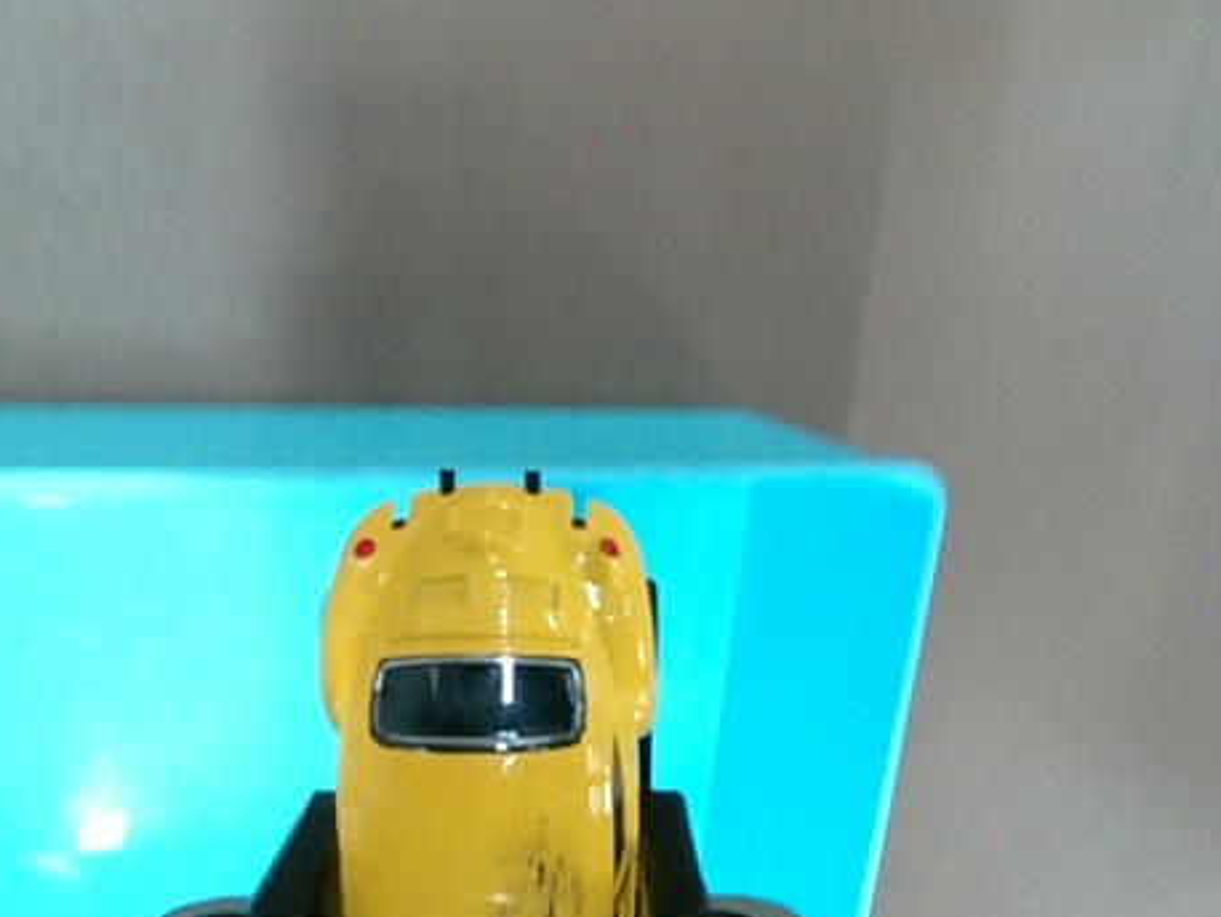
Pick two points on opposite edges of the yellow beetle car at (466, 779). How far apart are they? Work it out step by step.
True size ≈ 3.9 cm
Endpoints: (339, 779), (641, 779)
Apparent size = 641 − 339 = 302 px
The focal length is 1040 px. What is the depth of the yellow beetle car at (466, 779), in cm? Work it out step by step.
Depth = focal length × true size ÷ apparent size = 1040 × 3.9 ÷ 302 = 13.4 cm
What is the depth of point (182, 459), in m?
0.236
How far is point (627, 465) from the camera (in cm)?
26.2
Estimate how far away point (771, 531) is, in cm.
37.4
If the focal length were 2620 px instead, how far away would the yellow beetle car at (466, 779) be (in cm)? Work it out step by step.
Depth = focal length × true size ÷ apparent size = 2620 × 3.9 ÷ 302 = 33.8 cm
